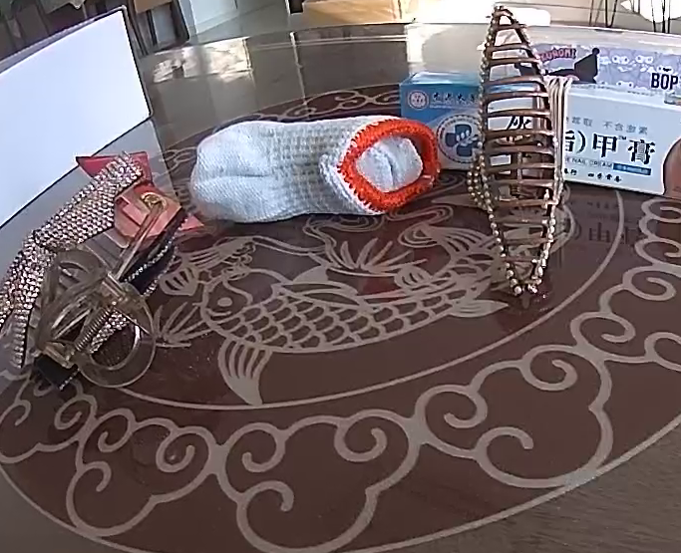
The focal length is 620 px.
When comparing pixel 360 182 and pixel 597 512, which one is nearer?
pixel 597 512

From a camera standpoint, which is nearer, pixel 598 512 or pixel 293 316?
pixel 598 512

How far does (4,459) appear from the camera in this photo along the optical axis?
19.9cm

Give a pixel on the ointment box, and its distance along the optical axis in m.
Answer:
(656, 153), 0.224 m

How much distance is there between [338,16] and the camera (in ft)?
9.528

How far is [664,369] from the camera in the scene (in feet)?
0.516

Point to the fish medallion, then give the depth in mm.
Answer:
[367, 328], 200 mm

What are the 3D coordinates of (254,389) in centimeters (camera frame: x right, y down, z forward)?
(-2.7, 3.3, 19.0)

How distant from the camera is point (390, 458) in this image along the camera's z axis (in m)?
0.154

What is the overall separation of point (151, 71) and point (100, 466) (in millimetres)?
639

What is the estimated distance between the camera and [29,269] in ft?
0.678

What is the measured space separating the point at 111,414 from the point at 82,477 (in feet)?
0.085

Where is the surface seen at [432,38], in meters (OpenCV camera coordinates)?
(0.066, -0.215, 0.519)

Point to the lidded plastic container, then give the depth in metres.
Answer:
[631,64], 0.239 metres

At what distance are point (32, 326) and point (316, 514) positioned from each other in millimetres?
132

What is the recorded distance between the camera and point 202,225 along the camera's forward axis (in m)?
0.292

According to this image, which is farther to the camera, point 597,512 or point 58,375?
point 58,375

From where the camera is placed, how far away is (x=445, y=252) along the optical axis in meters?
0.226

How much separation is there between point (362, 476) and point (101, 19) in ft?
1.445

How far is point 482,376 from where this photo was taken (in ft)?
0.561
